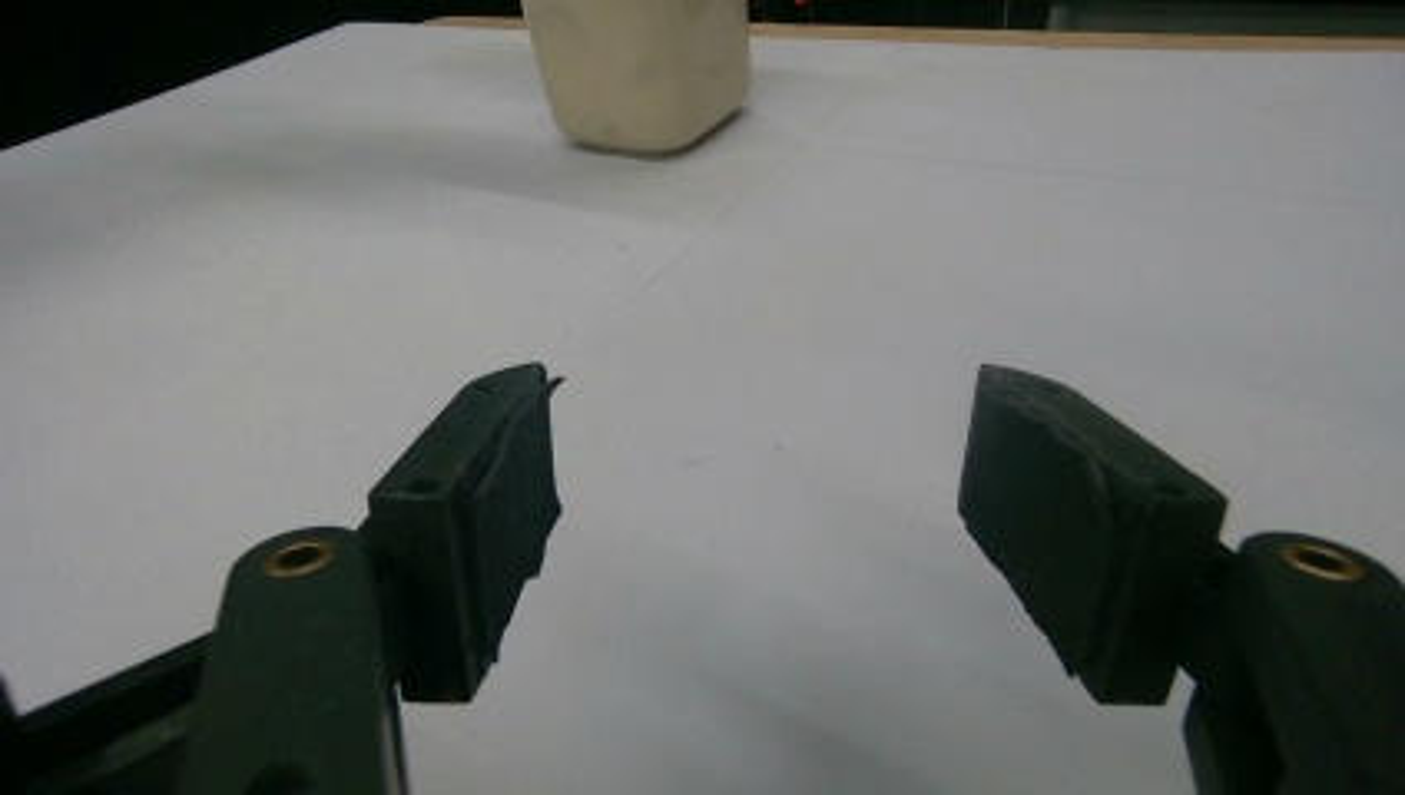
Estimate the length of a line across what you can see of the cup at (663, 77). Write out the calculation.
True size: about 9.4 cm
Endpoints: (541, 77), (747, 77)
Size in pixels = 747 - 541 = 206 px
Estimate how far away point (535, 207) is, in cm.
30.5
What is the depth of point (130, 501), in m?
0.197
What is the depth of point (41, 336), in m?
0.274
